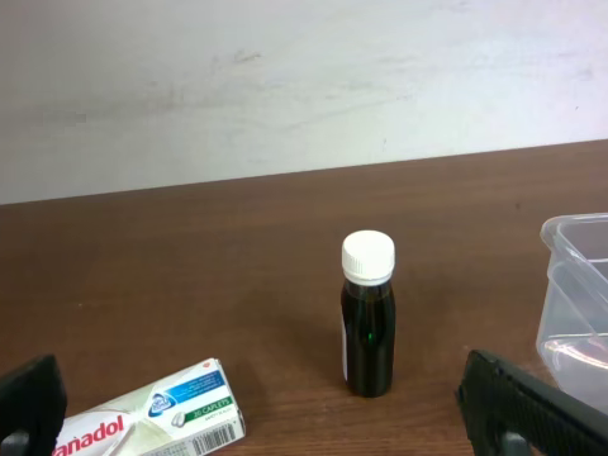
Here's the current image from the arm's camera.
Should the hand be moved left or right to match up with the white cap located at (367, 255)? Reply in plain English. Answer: The white cap located at (367, 255) is positioned to the gripper's right.
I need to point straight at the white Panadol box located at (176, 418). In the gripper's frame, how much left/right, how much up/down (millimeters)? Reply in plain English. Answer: To center the white Panadol box located at (176, 418) on the tool axis, the gripper moves 54 mm to the left and 141 mm down.
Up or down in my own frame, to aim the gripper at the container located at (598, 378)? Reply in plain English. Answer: For pointing at the container located at (598, 378), the required vertical shift in the gripper's own frame is down.
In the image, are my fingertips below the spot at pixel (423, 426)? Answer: No.
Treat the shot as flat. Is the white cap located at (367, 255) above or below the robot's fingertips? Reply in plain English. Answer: In the shot, the white cap located at (367, 255) is above the robot's fingertips.
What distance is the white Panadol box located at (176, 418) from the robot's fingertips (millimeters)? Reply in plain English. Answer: The gap from the gripper tips to the white Panadol box located at (176, 418) is around 183 mm.
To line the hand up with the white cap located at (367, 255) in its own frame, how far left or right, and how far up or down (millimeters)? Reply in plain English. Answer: To center the white cap located at (367, 255) on the tool axis, the gripper moves 58 mm to the right and 44 mm down.
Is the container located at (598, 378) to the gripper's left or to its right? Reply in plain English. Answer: With respect to the fingers, the container located at (598, 378) is located on the right.
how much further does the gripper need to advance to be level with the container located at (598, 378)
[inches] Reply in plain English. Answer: Along the gripper's pointing direction, the container located at (598, 378) lies ahead of the fingertips by 4.9 in.
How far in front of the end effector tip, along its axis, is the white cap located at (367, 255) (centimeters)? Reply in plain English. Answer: In the pointing direction, the distance still to close between the jaws and the white cap located at (367, 255) is 13.3 cm.
